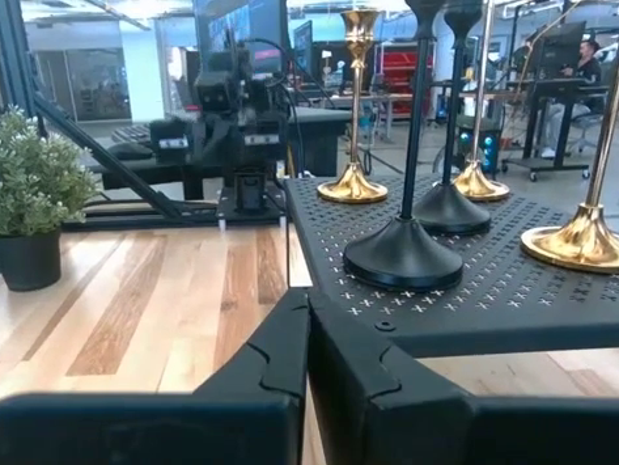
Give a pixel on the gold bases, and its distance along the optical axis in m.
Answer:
[586, 242], 0.260 m

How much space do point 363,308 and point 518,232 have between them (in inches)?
6.46

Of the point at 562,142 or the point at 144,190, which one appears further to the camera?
the point at 562,142

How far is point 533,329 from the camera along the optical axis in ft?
0.64

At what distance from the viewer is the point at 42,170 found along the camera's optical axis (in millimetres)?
446

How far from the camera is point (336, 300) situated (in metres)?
0.21

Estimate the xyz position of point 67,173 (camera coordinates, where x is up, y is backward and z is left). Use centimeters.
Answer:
(6.8, -46.5, 28.1)

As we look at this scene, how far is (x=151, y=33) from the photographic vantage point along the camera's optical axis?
4.10 metres

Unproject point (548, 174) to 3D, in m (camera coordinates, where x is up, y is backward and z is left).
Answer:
(0.581, -4.562, -2.406)

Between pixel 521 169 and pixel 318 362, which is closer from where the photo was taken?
pixel 318 362

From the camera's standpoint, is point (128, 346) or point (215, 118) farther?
point (215, 118)

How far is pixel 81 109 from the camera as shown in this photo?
404.4 centimetres

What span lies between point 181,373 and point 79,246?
1.260 feet

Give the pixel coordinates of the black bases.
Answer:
(403, 254)

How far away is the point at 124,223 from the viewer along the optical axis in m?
0.71

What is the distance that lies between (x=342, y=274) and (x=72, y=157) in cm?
40.1

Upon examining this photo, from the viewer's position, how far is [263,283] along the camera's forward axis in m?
0.53

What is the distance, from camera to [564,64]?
12.994 feet

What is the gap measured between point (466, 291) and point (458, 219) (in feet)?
0.31
